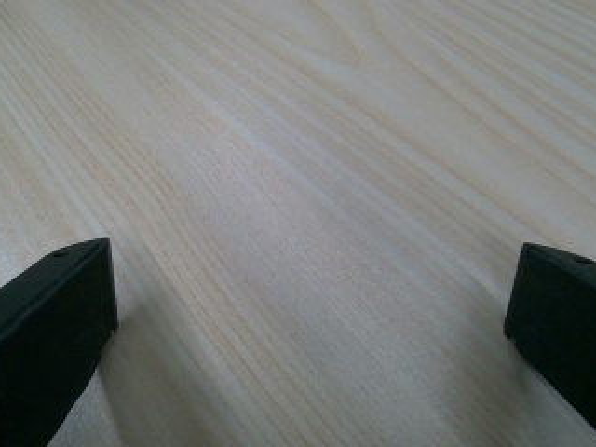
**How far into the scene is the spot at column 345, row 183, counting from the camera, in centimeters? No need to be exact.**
I'd estimate 12 centimeters.

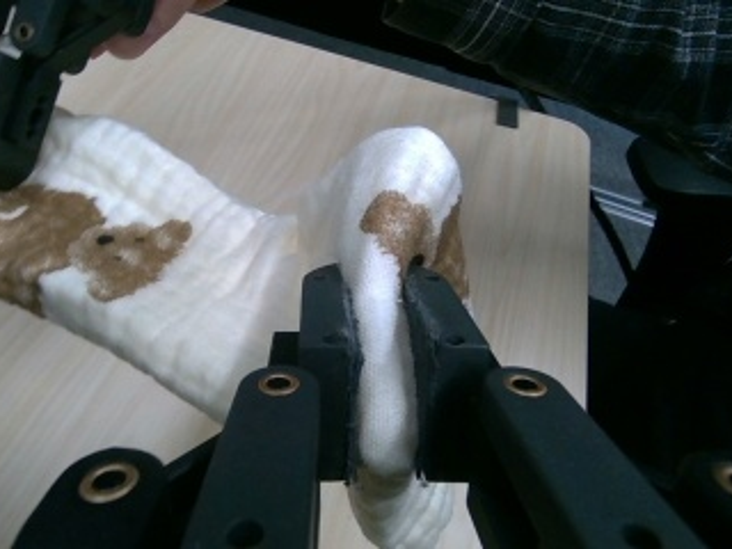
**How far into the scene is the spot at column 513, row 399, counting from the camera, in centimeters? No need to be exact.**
I'd estimate 7 centimeters.

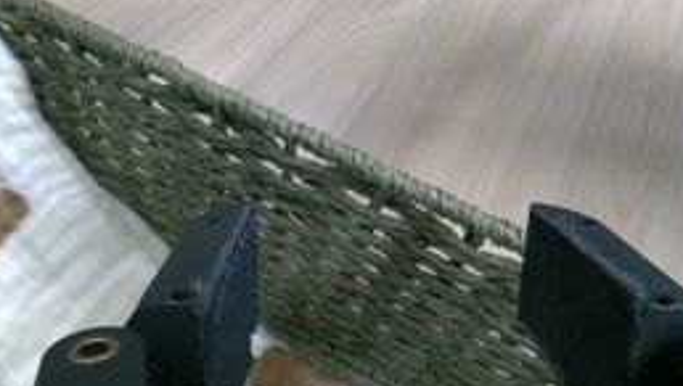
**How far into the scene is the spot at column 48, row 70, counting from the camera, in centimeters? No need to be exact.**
I'd estimate 19 centimeters.

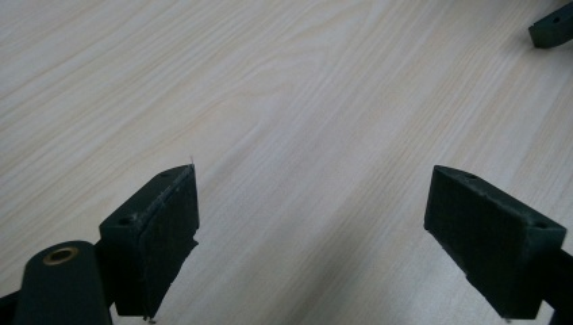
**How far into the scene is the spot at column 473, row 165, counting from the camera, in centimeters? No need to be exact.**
I'd estimate 15 centimeters.

